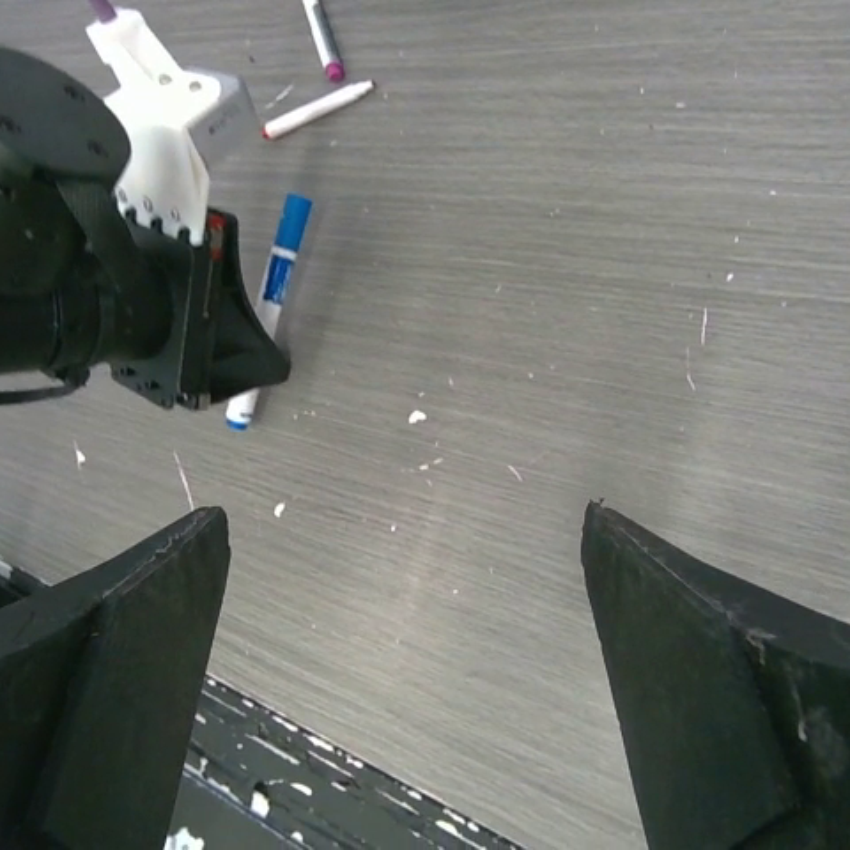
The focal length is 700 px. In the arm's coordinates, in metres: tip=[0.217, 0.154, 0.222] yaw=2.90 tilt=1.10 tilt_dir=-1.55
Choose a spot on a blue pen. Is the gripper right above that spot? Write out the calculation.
Blue pen: at (298, 208)
Going straight down, the gripper lands at: (602, 533)
Offset right in the image ~ -0.159 m
Offset up in the image ~ 0.189 m
Image right, in the arm's axes = (cos(yaw), sin(yaw)) = (cos(2.90), sin(2.90)) = (-0.971, 0.239)
Image up, in the arm's axes = (-sin(yaw), cos(yaw)) = (-0.239, -0.971)
Move = offset right * image right + offset up * image up = -0.159 * (-0.971, 0.239) + 0.189 * (-0.239, -0.971) = (0.109, -0.222) m
Goal = tip + move = (0.217, 0.154) + (0.109, -0.222) = (0.326, -0.068) m
Distance to move = sqrt(0.109**2 + (-0.222)**2) = 0.247 m
Lined up (within 0.02 m)? 0.247 >= 0.02, so no
